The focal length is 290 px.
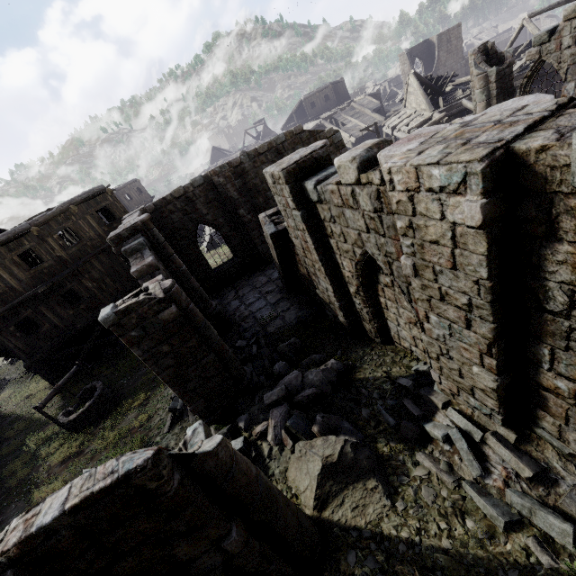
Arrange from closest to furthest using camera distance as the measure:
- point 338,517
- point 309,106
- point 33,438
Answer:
point 338,517 < point 33,438 < point 309,106

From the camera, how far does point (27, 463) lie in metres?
10.7

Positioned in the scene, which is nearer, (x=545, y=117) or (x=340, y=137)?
(x=545, y=117)

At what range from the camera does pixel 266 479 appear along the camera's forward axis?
152 inches

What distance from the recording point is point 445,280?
3.78 m

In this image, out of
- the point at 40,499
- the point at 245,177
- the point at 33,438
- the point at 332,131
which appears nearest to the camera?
the point at 40,499

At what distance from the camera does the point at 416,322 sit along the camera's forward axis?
5.86 m

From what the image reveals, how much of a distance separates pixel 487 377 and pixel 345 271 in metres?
4.07

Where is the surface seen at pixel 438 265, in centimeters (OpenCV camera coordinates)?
(195, -29, 372)

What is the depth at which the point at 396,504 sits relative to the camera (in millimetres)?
4680

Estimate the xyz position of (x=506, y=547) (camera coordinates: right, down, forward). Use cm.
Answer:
(286, 340, 377)

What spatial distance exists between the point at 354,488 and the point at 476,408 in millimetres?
2513

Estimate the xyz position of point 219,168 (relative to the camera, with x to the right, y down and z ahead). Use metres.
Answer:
(-3.63, -6.30, 15.20)

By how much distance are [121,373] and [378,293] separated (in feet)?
47.8

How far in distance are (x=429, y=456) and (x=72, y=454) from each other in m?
11.6

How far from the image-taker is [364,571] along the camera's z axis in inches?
163

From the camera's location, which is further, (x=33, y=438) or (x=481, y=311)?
(x=33, y=438)

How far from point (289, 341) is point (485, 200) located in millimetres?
8182

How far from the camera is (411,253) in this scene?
4062mm

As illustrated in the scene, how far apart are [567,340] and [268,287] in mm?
12751

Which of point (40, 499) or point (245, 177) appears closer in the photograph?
point (40, 499)

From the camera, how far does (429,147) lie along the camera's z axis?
3.32m

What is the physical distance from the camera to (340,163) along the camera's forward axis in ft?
16.0
